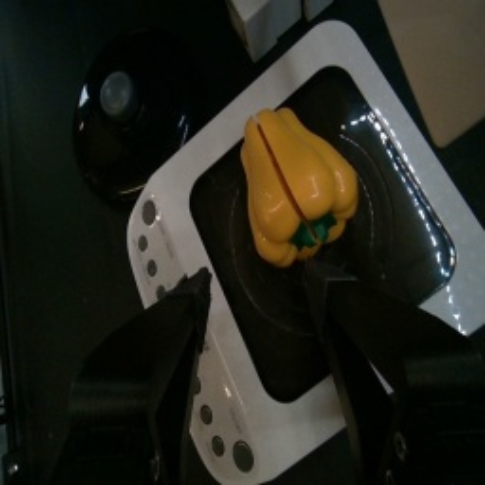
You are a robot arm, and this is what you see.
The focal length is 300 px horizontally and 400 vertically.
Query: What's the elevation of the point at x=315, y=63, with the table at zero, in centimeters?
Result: 2.9 cm
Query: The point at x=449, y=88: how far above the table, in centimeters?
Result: 0.0 cm
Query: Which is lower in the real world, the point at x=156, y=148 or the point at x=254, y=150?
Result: The point at x=156, y=148
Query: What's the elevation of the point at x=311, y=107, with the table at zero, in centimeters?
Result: 2.9 cm
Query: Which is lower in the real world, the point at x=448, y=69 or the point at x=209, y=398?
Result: The point at x=448, y=69
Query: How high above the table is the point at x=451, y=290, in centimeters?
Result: 3.0 cm
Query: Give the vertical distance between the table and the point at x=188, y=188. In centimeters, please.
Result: 3.3 cm
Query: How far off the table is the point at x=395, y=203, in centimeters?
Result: 2.9 cm
